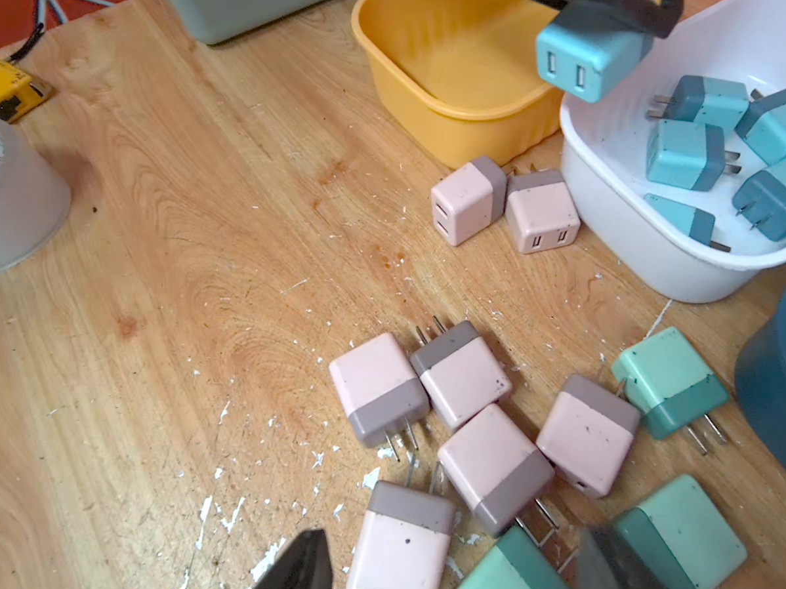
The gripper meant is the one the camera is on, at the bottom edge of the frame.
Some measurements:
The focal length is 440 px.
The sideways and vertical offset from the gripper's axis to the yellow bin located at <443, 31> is 1.3 cm left and 11.1 cm up.
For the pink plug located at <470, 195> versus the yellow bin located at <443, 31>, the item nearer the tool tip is the pink plug.
